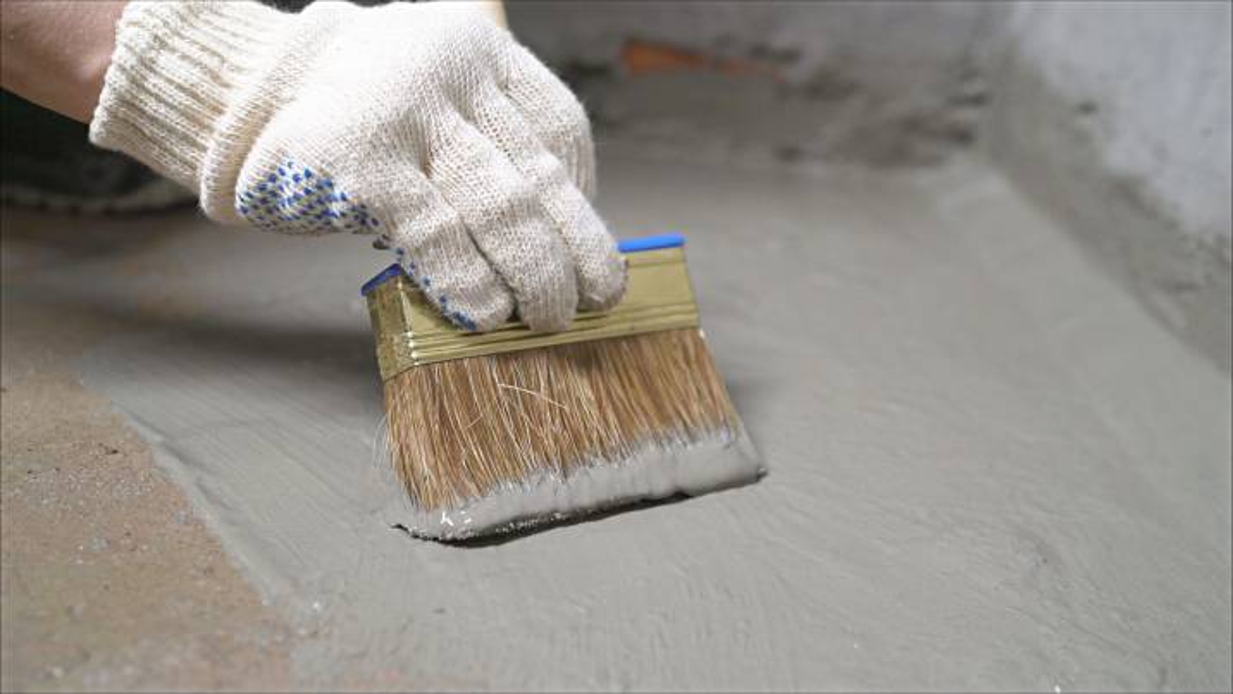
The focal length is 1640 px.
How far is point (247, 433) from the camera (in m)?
0.589
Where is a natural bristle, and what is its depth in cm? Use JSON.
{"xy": [548, 412], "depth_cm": 58.4}
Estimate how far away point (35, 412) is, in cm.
58.6
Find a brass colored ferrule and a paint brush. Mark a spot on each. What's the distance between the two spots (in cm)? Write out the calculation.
Brass colored ferrule: at (450, 341), depth ≈ 57.7 cm
Paint brush: at (555, 407), depth ≈ 58.5 cm
Gap across the image ≈ 4.4 cm
Depth gap = 58.5 − 57.7 = 0.8 cm
Total distance = √(gap across the image² + depth gap²) = √(4.4² + 0.8²) = 4.5 cm
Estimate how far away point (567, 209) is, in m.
0.586
